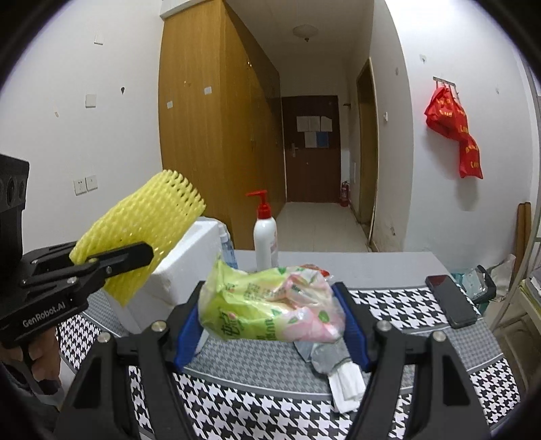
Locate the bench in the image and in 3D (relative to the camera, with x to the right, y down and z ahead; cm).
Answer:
(389, 294), at (24.5, 13.3, 36.3)

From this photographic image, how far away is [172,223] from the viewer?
5.97 inches

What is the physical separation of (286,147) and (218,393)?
3.89 meters

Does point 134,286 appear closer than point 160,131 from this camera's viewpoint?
Yes

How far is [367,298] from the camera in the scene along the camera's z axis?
368mm

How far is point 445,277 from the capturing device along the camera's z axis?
35.2 cm

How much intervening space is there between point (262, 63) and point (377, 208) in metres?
2.36

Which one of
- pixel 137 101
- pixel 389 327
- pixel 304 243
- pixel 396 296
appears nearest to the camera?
pixel 389 327

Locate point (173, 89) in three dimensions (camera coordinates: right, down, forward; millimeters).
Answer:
(-777, -1128, 1245)

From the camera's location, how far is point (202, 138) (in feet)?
4.50

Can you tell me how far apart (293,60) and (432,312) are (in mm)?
3830

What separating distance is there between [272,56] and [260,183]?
2.19m

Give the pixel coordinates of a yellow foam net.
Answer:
(142, 230)

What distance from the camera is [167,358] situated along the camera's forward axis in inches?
2.38

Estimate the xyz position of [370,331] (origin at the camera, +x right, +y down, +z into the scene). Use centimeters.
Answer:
(4.2, 4.2, 7.2)

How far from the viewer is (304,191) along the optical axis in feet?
12.75

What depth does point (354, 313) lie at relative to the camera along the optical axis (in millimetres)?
85

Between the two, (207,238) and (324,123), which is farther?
(324,123)

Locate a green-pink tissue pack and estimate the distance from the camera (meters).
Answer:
[267, 310], 0.085 meters

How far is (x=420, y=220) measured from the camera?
3.685 ft
